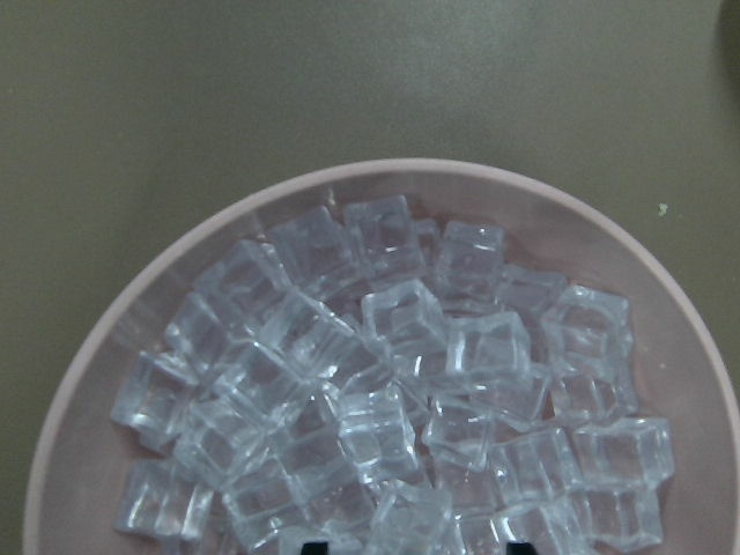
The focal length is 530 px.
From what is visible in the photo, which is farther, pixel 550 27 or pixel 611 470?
pixel 550 27

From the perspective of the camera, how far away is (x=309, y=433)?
0.576 ft

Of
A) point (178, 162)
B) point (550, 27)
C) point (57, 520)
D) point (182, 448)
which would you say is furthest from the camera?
point (550, 27)

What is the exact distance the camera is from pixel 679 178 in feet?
0.86

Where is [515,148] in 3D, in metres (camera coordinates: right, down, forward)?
(0.067, -0.059, 0.248)

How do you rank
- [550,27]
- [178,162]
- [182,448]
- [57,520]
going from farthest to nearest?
[550,27], [178,162], [182,448], [57,520]

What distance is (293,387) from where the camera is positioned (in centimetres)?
17.2

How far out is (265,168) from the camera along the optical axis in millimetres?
232

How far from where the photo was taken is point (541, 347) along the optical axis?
7.18 inches

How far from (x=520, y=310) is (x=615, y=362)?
0.04 metres

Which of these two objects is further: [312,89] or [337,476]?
[312,89]

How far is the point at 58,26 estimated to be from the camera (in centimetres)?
21.8

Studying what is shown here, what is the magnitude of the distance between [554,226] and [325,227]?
6.9 cm

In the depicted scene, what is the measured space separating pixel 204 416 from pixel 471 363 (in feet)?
0.29

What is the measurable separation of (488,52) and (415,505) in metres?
0.20

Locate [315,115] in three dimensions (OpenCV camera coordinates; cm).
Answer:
(-2.5, -7.1, 23.5)

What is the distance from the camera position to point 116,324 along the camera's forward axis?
0.439ft

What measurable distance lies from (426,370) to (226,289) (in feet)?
0.23

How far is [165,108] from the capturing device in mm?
226

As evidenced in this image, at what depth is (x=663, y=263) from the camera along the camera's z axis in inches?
10.28

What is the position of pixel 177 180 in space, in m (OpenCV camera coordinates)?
(-0.082, -0.040, 0.227)

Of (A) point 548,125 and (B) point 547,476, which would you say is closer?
(B) point 547,476
